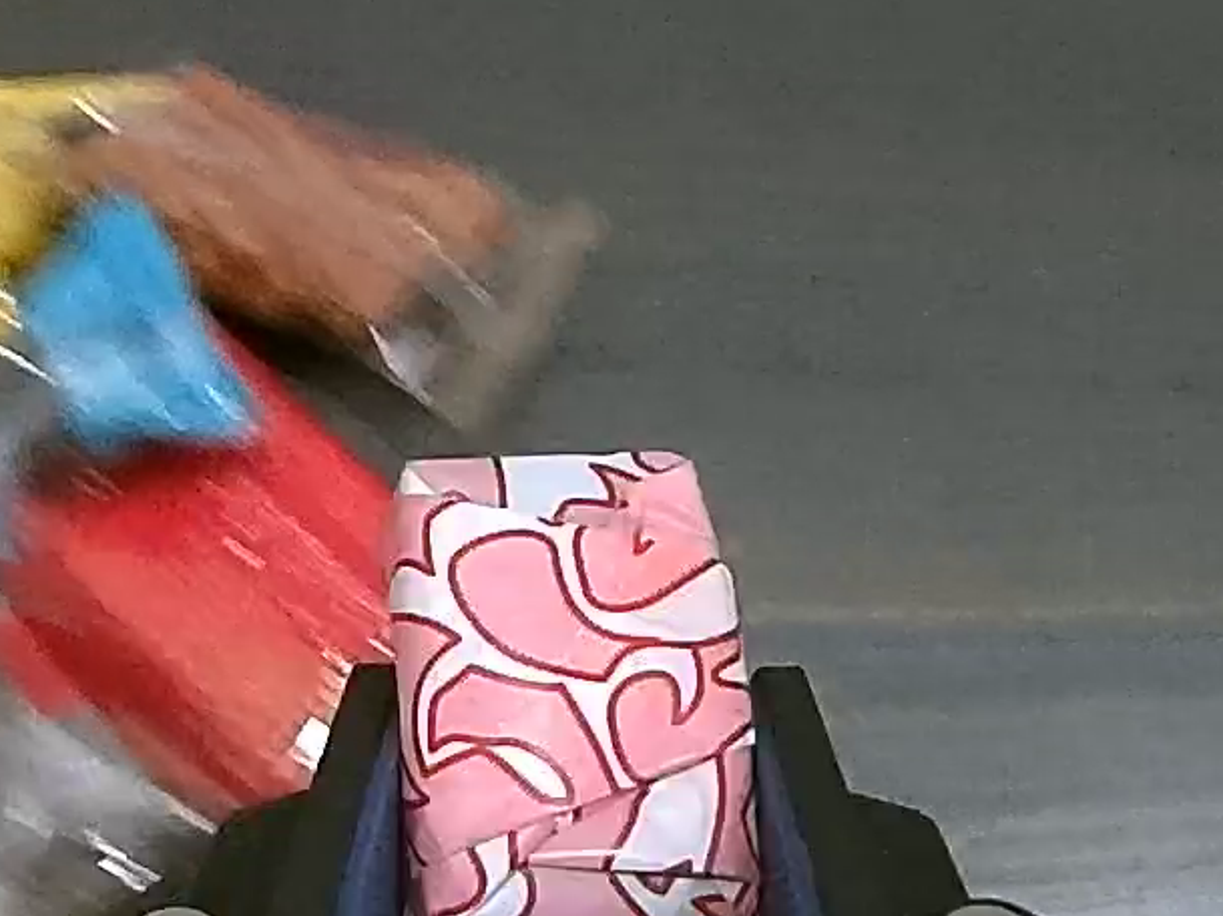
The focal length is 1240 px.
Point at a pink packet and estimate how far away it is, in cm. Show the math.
Location: (565, 603)
Opposite edges: (403, 720), (747, 697)
Span in the image = sqrt((747 - 403)**2 + (720 - 697)**2) = 345 px
True span ~ 3.1 cm
Depth = focal length * true span / span in the image = 1240 * 3.1 / 345 = 11.1 cm
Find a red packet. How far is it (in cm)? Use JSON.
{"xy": [207, 595], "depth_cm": 16.8}
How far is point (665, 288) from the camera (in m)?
0.22
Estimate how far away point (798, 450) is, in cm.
20.5
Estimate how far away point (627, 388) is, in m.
0.21
